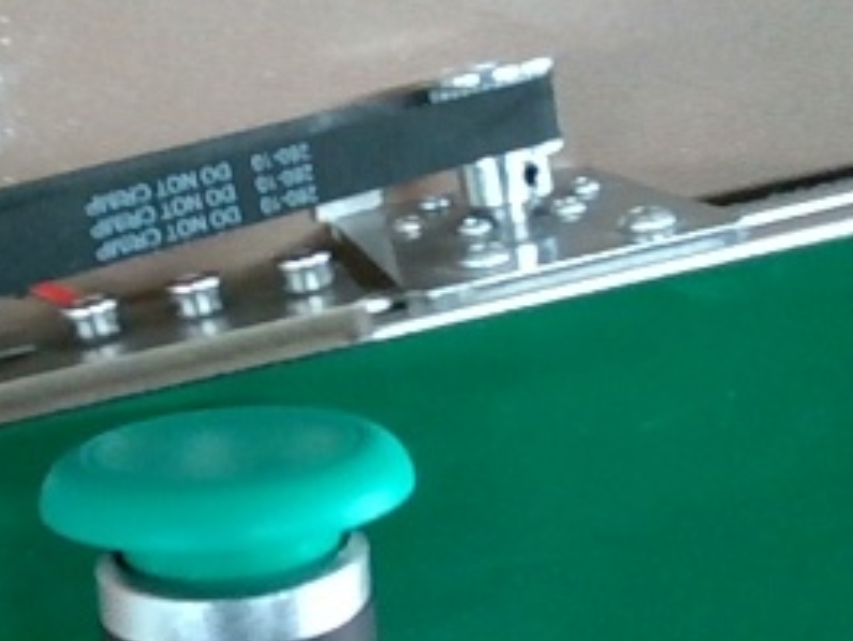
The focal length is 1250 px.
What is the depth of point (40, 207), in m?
0.16
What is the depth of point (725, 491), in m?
0.18
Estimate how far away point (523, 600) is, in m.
0.18
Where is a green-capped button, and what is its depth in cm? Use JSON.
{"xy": [226, 500], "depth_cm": 12.3}
